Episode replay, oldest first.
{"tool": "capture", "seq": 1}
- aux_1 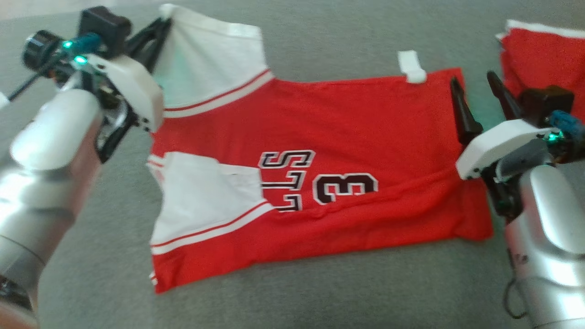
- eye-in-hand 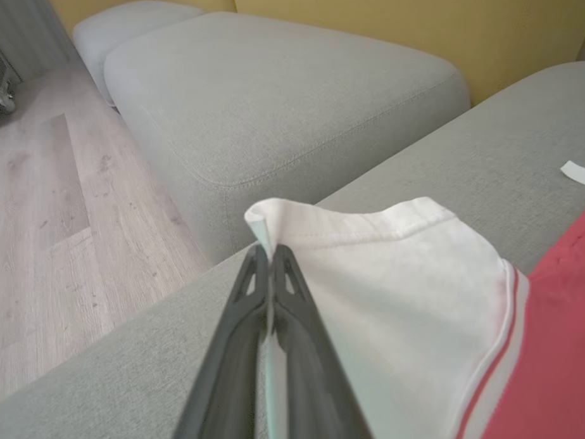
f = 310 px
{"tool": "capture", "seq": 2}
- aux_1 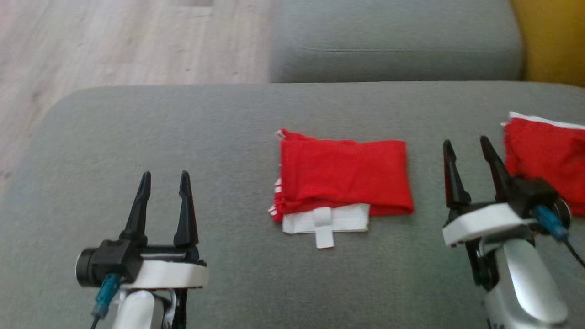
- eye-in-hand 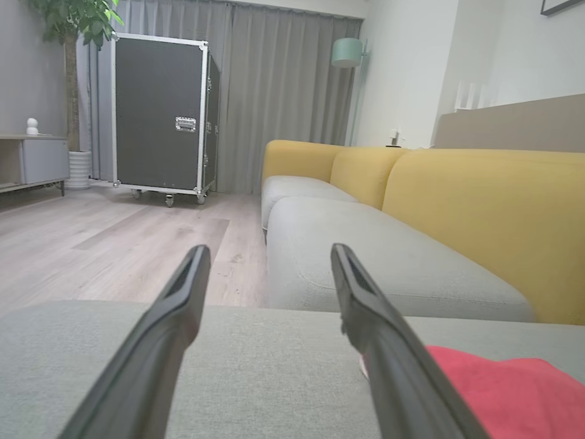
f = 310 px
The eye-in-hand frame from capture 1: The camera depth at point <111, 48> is 1166 mm.
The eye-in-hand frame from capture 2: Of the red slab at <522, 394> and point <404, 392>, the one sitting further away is the red slab at <522, 394>.
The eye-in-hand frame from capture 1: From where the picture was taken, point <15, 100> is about 2031 mm away.
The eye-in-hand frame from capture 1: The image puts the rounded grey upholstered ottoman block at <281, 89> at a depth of 561 mm.
